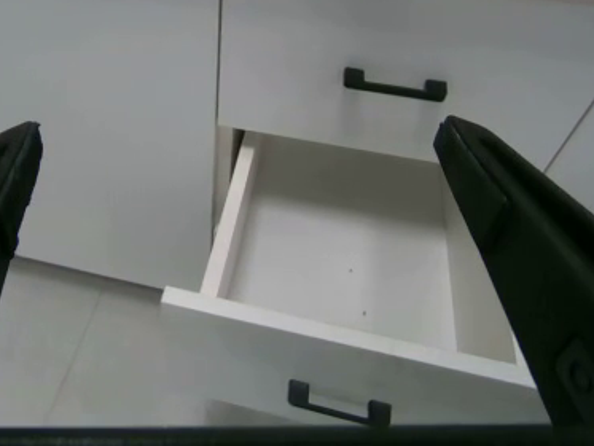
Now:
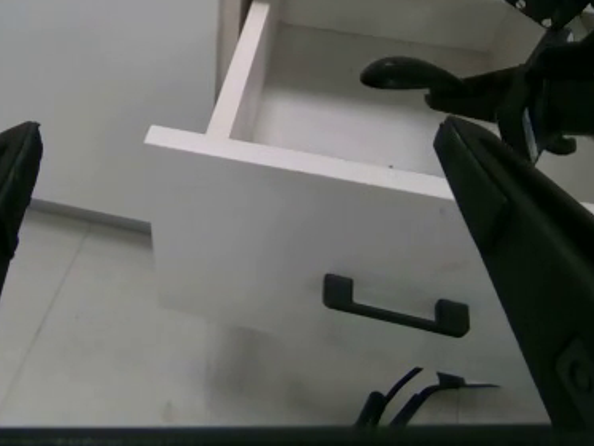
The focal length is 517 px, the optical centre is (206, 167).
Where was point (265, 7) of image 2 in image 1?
[251, 150]
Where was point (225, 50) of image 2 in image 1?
[219, 178]
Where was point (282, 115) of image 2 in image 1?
[267, 217]
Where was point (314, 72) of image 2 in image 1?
[293, 180]
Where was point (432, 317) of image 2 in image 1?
[365, 413]
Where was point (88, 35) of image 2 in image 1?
[111, 162]
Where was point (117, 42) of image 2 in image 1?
[133, 167]
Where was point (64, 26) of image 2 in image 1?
[92, 154]
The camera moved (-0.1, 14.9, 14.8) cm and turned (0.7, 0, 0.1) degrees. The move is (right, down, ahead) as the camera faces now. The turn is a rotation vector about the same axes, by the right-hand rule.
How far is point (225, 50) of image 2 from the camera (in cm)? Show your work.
In image 1: (219, 178)
Lens distortion: small
Corrected for the turn = (219, 178) rotated by (-0.7, 0, -0.1) degrees = (219, 184)
Disparity in y = 184 - 50 = 134 px
Pixels from centre = 184 - 167 = 17 px
Depth = (focal length * move down - pixels from centre * move ahead) / disparity = (517 * 14.9 - 17 * 14.8) / 134 = (7703.3 - 251.6) / 134 = 7451.7 / 134 = 55.6 cm
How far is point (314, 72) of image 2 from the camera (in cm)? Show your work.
In image 1: (293, 180)
Lens distortion: small
Corrected for the turn = (293, 180) rotated by (-0.7, 0, -0.1) degrees = (293, 186)
Disparity in y = 186 - 72 = 114 px
Pixels from centre = 186 - 167 = 19 px
Depth = (focal length * move down - pixels from centre * move ahead) / disparity = (517 * 14.9 - 19 * 14.8) / 114 = (7703.3 - 281.2) / 114 = 7422.1 / 114 = 65.1 cm
